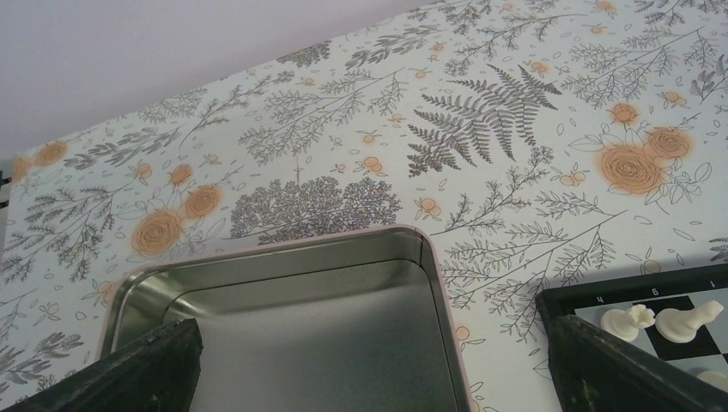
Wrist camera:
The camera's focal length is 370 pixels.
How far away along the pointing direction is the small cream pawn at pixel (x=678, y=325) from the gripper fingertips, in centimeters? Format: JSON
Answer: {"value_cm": 8.2}
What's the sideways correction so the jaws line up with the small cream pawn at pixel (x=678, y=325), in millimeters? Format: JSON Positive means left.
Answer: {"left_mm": -165}
